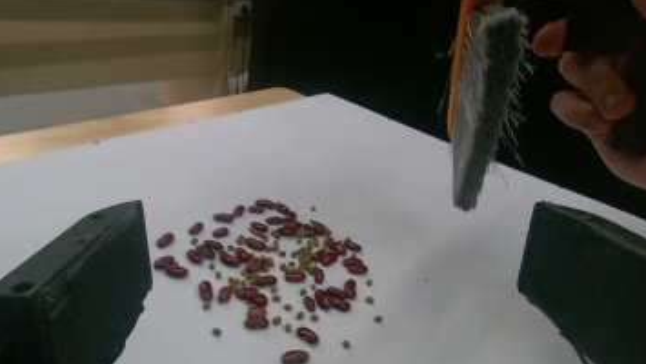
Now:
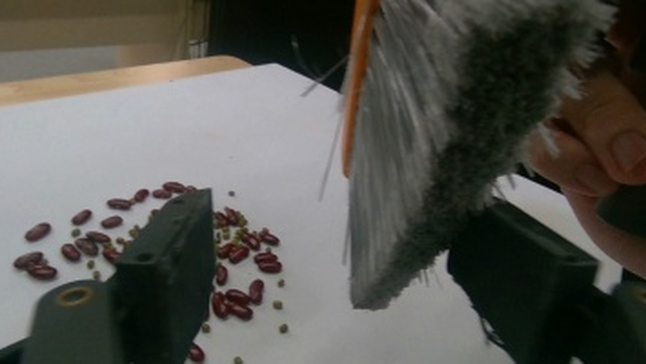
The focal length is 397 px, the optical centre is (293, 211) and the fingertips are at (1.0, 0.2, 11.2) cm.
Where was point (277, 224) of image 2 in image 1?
[357, 234]
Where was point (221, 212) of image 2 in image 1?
[308, 224]
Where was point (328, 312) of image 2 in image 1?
[414, 307]
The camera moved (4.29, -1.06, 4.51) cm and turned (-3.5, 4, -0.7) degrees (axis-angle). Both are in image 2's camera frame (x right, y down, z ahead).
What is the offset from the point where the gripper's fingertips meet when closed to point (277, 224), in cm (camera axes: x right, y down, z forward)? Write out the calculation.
Same point in image 1: (357, 234)
Lens distortion: small
Without the rotation = (357, 234) rotated by (3.5, -4, 0.7) degrees = (329, 210)
Disparity in x = 329 − 277 = 52 px
Pixels from centre = 329 − 293 = 36 px
Depth = (focal length × move right − pixels from centre × move ahead) ÷ disparity = (397 × 4.29 − 36 × 4.51) ÷ 52 = (1703.13 − 162.36) ÷ 52 = 1540.77 ÷ 52 = 29.6 cm
Right of the camera = (x − centre x) × depth ÷ focal length = (277 − 293) × 29.6 ÷ 397 = -1.2 cm
Down from the camera = (y − centre y) × depth ÷ focal length = (224 − 211) × 29.6 ÷ 397 = 1.0 cm
From the fingertips = (right, down, depth) − fingertips = (-1.2, 1.0, 29.6) − (1.0, 0.2, 11.2) = (-2.2, 0.8, 18.4) cm
Between the fingers? no
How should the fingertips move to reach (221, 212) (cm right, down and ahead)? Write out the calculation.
Same point in image 1: (308, 224)
Lens distortion: small
Without the rotation = (308, 224) rotated by (3.5, -4, 0.7) degrees = (280, 200)
Disparity in x = 280 − 221 = 59 px
Pixels from centre = 280 − 293 = -13 px
Depth = (focal length × move right − pixels from centre × move ahead) ÷ disparity = (397 × 4.29 − (-13) × 4.51) ÷ 59 = (1703.13 − (-58.63)) ÷ 59 = 1761.76 ÷ 59 = 29.9 cm
Right of the camera = (x − centre x) × depth ÷ focal length = (221 − 293) × 29.9 ÷ 397 = -5.4 cm
Down from the camera = (y − centre y) × depth ÷ focal length = (212 − 211) × 29.9 ÷ 397 = 0.1 cm
From the fingertips = (right, down, depth) − fingertips = (-5.4, 0.1, 29.9) − (1.0, 0.2, 11.2) = (-6.4, -0.1, 18.7) cm
Between the fingers? no
